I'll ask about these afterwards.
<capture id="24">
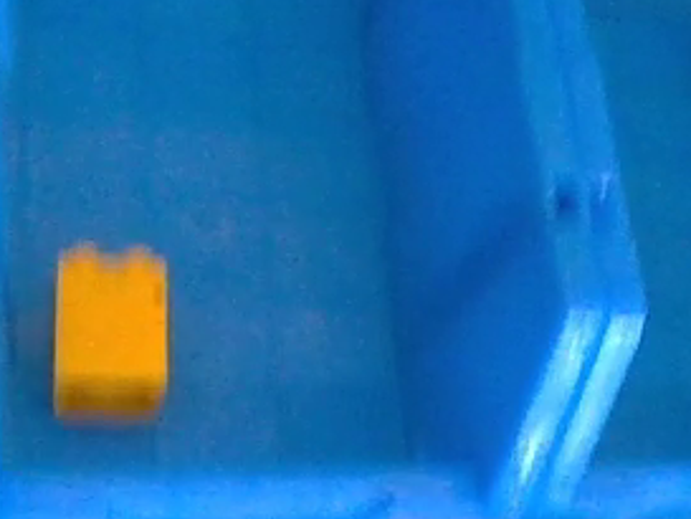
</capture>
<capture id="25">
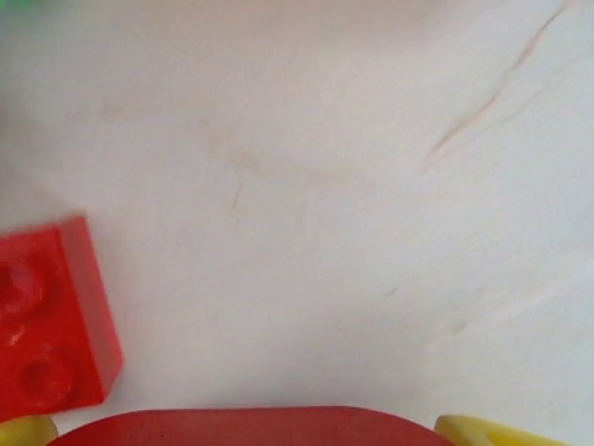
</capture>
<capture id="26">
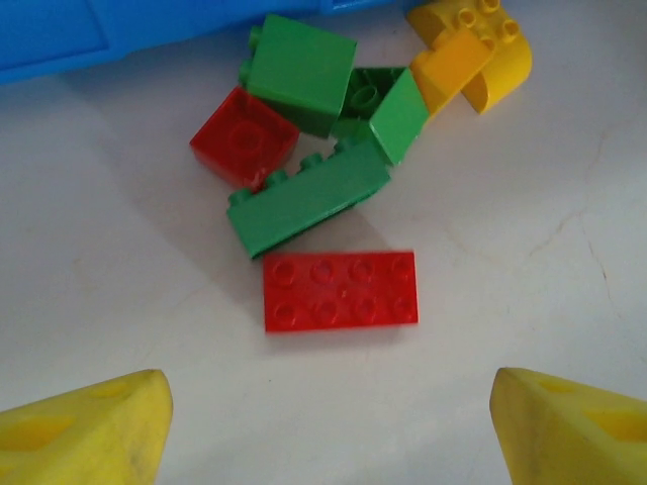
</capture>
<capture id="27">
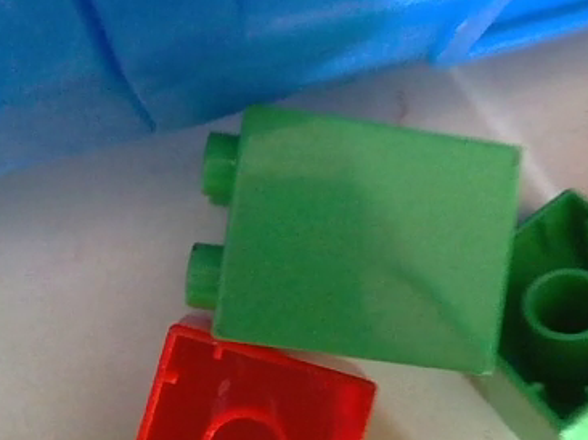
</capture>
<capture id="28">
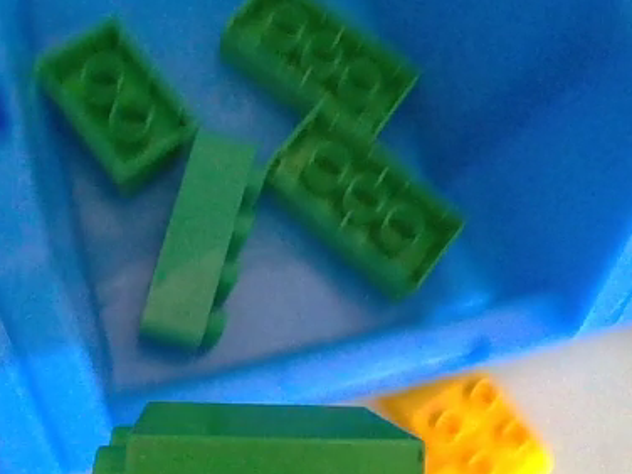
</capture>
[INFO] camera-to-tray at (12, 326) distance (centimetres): 11
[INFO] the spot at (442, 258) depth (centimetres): 24
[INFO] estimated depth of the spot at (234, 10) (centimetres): 25
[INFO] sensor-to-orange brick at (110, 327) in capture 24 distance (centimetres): 28
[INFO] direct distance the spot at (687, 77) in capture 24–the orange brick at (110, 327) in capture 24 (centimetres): 28
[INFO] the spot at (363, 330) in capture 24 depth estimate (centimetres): 34
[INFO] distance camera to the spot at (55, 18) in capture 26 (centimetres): 13
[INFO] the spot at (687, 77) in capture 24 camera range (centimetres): 43
